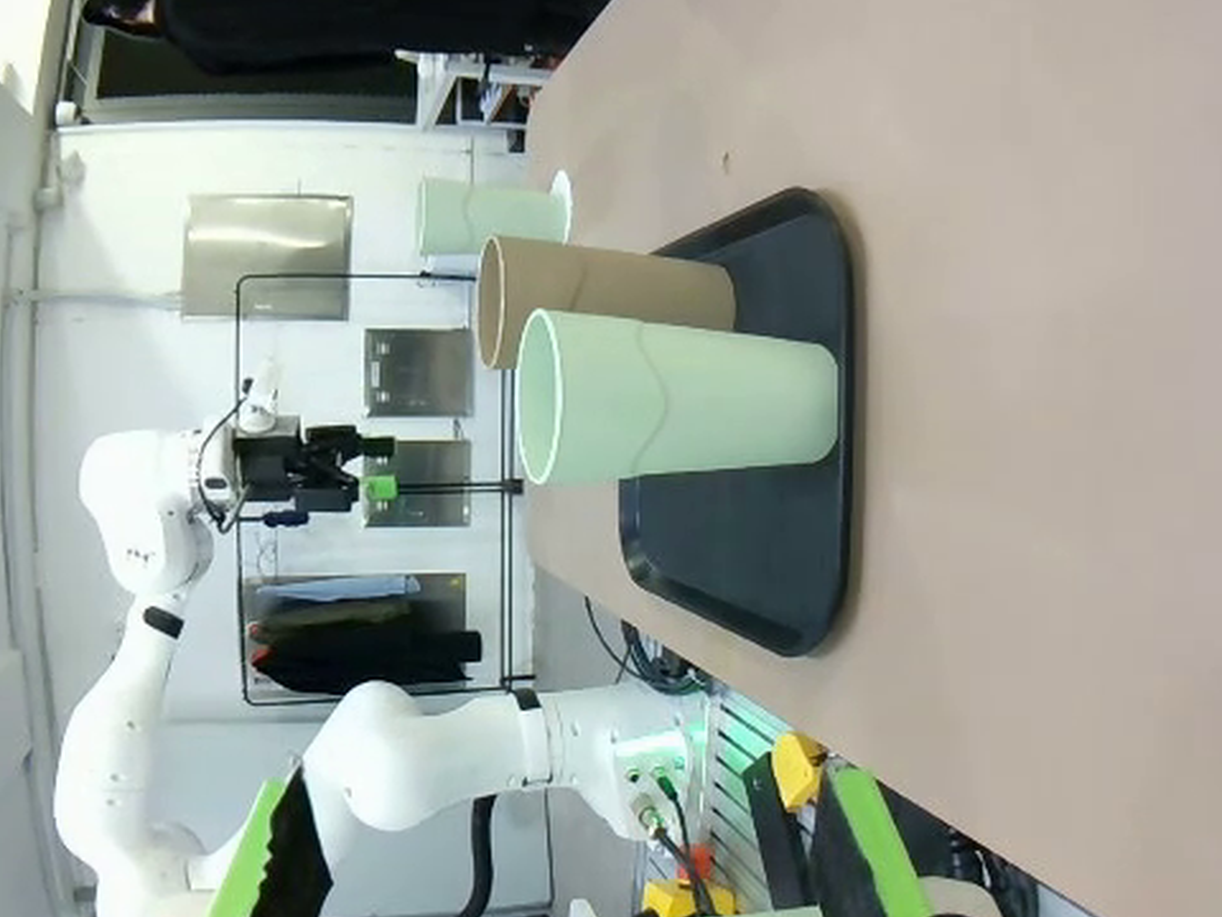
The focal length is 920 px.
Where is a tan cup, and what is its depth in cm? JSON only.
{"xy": [528, 276], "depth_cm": 53.8}
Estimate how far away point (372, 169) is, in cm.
419.1
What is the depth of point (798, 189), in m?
0.472
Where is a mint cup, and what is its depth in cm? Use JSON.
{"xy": [625, 398], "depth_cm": 42.3}
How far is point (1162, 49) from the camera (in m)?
0.241
